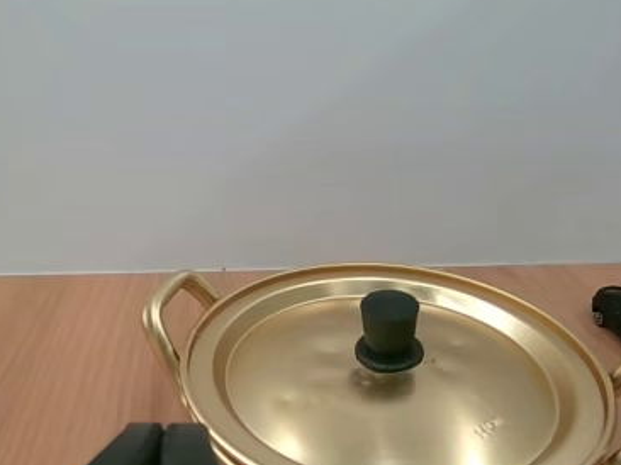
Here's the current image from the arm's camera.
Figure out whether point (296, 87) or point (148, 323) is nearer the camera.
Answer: Point (148, 323) sits closer.
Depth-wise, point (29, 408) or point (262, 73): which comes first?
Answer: That's point (29, 408).
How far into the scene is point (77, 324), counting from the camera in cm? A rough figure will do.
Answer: Estimated at 43 centimetres.
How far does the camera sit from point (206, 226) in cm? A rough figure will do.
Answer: The depth is 49 centimetres.
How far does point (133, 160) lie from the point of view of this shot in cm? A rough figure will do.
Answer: That's 46 centimetres.
